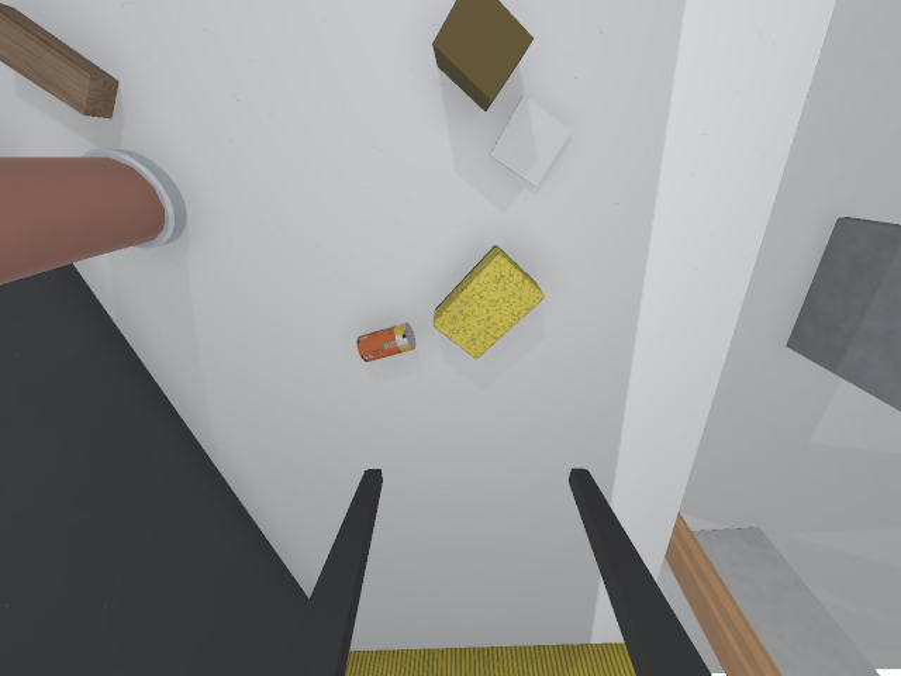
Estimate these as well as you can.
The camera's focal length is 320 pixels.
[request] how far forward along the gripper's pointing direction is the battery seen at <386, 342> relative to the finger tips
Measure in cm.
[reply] 23.3
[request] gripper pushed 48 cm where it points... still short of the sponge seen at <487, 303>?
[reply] no
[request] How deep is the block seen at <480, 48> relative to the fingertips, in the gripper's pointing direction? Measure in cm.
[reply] 20.5
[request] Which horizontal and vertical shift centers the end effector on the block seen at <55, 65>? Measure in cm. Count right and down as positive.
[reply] -32.6, -17.1
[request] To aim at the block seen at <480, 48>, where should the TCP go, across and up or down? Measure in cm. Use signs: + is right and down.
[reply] 1.1, -17.2
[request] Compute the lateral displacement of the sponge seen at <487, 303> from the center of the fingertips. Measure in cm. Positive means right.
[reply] 2.8
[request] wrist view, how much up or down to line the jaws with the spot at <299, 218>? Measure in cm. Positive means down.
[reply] -5.0
